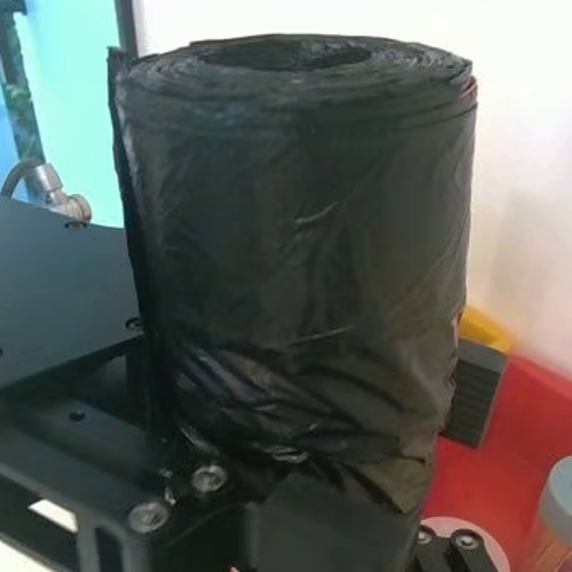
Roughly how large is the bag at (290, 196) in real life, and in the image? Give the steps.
Real span ≈ 6.5 cm
Opposite edges: (274, 461), (300, 35)
Apparent span = √((300 - 274)² + (461 - 35)²) = 427 px
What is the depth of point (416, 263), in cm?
8.2
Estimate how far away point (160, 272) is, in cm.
8.7
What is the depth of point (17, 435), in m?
0.085
